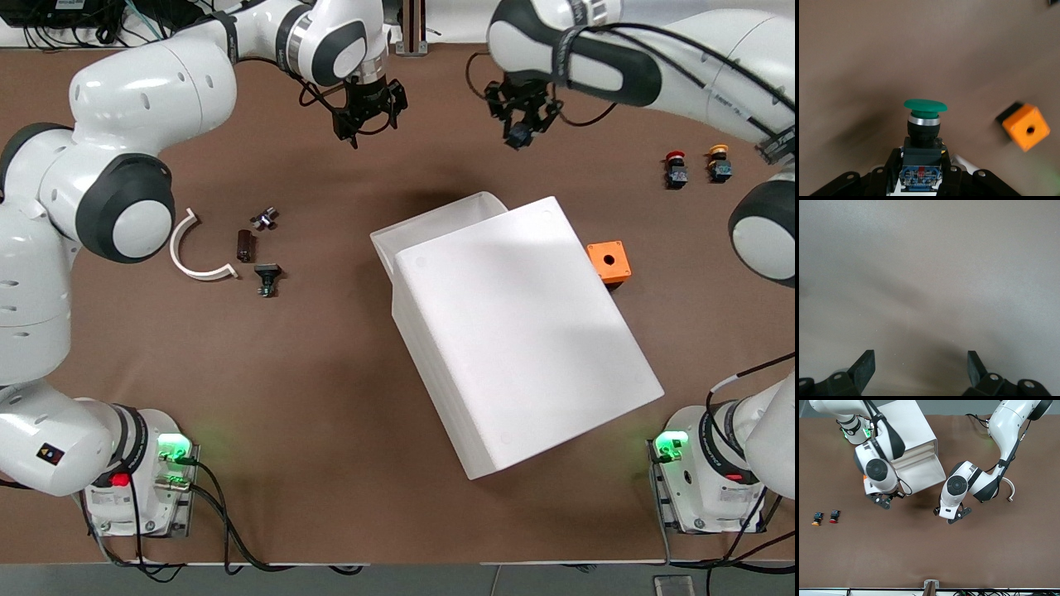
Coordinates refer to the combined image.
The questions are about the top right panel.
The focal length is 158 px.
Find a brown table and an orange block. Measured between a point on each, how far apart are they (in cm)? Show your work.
Brown table: pixel (900, 49), depth ≈ 32.7 cm
Orange block: pixel (1026, 127), depth ≈ 34.6 cm
Offset across the image ≈ 32.2 cm
Depth offset = 34.6 − 32.7 = 1.9 cm
Straight-line distance = √(offset across the image² + depth offset²) = √(32.2² + 1.9²) = 32.3 cm
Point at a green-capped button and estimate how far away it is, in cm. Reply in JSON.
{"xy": [923, 135], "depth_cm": 12.7}
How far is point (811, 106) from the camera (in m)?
0.327
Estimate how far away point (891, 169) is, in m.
0.122
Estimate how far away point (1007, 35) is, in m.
0.353
